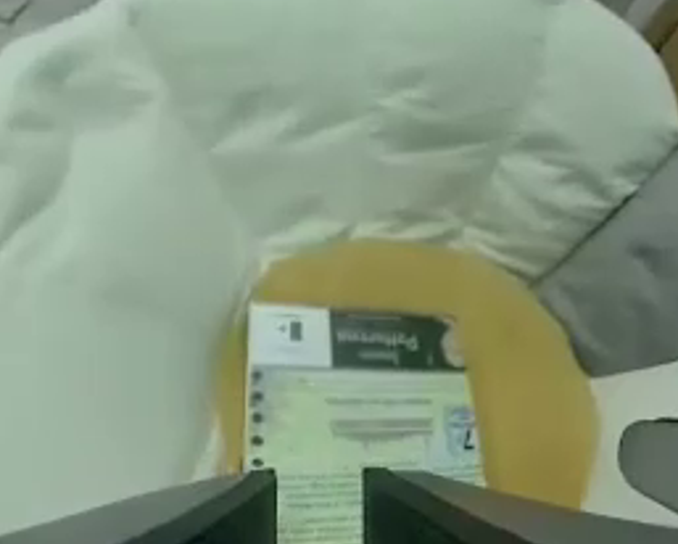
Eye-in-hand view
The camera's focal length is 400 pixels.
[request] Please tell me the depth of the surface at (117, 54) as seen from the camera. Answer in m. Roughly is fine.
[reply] 0.25 meters
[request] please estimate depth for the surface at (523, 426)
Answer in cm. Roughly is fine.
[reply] 33 centimeters
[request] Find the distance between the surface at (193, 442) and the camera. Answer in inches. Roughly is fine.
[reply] 9 inches
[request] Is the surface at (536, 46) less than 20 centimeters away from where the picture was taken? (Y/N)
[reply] N
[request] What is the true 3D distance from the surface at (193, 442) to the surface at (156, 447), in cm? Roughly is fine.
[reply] 3 centimeters
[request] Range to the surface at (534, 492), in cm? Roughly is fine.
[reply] 29 centimeters
